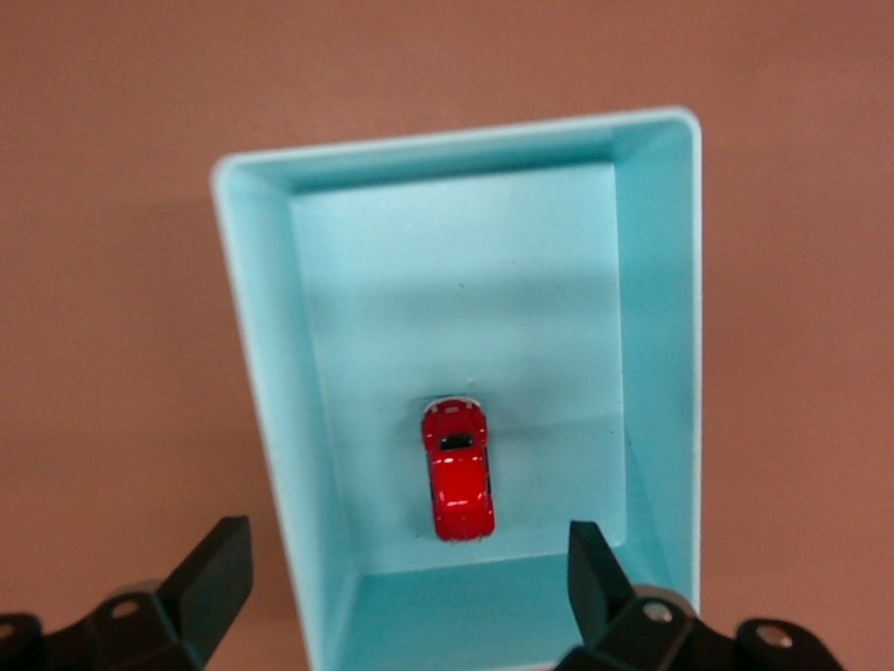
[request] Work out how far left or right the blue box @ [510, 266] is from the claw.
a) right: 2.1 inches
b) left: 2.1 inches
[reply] a
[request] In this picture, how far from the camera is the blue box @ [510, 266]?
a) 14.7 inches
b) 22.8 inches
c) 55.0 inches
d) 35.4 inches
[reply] a
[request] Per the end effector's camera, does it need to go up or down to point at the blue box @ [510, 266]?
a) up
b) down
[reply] a
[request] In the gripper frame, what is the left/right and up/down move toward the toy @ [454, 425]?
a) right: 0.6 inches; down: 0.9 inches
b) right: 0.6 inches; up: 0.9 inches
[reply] a
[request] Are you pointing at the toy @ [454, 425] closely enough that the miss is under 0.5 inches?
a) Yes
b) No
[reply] b
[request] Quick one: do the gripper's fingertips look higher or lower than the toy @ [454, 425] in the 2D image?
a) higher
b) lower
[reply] b
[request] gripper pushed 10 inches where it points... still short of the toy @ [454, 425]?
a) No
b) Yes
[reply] a
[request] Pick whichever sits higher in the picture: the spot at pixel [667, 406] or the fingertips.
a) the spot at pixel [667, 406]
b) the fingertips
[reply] a
